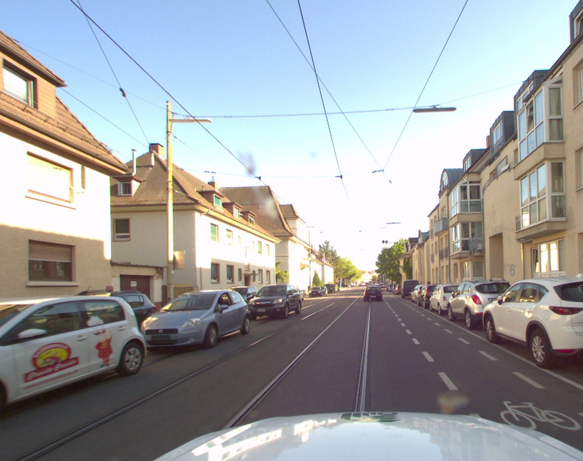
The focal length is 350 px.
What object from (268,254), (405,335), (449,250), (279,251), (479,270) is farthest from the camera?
(279,251)

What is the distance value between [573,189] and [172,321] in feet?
41.7

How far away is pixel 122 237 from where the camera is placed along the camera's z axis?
2591 centimetres

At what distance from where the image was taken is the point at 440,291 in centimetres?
1552

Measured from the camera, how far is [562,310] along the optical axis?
4.73 metres

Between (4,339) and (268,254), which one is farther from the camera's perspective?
(268,254)

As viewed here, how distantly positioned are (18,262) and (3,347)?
9936mm

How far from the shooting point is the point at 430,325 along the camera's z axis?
11499 mm

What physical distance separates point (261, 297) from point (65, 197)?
824 cm

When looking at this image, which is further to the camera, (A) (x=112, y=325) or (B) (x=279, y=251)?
(B) (x=279, y=251)

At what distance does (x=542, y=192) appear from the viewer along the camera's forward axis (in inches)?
449

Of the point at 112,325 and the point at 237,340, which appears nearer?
the point at 112,325

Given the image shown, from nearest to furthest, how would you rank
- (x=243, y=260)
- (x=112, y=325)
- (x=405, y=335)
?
(x=112, y=325) < (x=405, y=335) < (x=243, y=260)

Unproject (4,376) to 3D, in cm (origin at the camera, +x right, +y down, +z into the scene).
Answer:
(-339, 179, 481)

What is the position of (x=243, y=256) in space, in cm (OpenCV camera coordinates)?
(-403, 240, 3235)

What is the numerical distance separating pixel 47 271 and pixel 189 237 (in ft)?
34.3

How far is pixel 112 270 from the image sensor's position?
57.1 ft

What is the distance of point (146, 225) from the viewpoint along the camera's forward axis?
25.5 meters

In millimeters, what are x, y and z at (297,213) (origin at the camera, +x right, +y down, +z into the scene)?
(1365, -2644, 57649)

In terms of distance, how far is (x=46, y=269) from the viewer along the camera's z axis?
17329 mm

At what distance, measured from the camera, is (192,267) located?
79.9 ft

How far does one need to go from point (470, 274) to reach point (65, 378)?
22.8 meters

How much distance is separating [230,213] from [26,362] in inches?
1131
